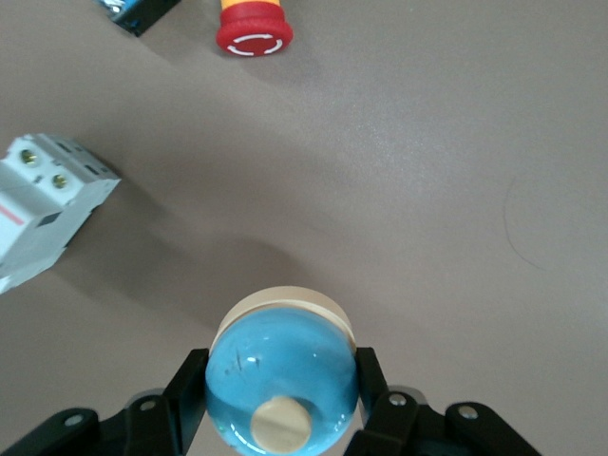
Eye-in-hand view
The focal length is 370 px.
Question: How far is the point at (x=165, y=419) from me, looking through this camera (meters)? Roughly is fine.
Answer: 0.10 m.

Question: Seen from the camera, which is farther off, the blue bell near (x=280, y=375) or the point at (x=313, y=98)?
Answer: The point at (x=313, y=98).

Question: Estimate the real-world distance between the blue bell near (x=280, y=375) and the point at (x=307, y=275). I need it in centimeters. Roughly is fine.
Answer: 11 cm.

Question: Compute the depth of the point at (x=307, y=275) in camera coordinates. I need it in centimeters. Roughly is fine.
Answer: 23 cm.

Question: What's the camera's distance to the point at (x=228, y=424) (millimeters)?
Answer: 122 mm.

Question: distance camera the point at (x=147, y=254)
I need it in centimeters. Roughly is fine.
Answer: 22 cm.

